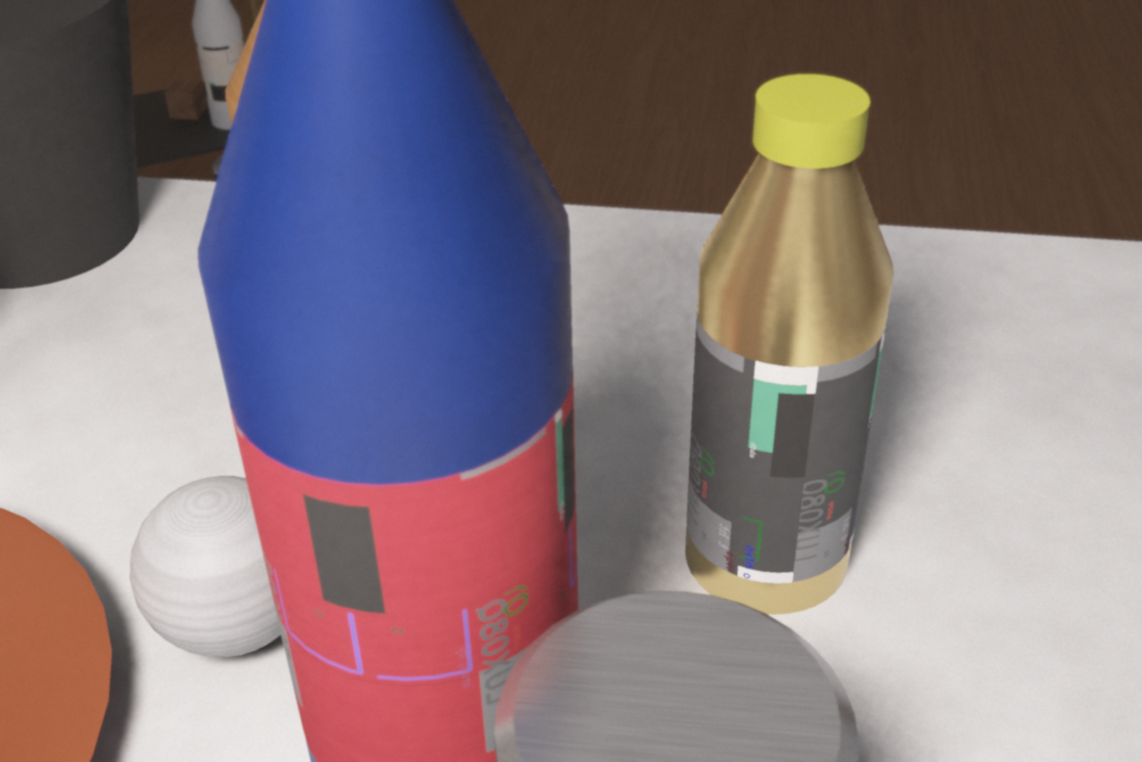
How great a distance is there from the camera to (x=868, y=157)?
2.212 metres

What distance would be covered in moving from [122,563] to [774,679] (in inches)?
10.67

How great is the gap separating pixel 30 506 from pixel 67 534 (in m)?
0.023

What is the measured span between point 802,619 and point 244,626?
178 mm

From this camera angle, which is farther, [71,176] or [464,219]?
[71,176]

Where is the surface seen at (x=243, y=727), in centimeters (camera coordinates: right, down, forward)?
(-10.0, 10.6, 39.9)

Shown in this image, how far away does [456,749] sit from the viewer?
1.030 feet

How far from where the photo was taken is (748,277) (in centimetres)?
36.2

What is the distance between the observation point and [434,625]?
11.28 inches

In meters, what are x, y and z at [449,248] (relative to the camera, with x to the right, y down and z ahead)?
(-0.022, -0.024, 0.239)

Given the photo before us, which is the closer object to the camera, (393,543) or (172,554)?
(393,543)

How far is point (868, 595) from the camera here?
43.7 cm

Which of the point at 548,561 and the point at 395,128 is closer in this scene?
the point at 395,128

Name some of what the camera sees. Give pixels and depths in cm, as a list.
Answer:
- ball (204, 570): 38.6 cm

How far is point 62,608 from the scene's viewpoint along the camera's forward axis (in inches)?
16.35

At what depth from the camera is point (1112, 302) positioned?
57.2cm

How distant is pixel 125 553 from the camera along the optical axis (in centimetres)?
45.9

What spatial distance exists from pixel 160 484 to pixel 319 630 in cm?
21.6
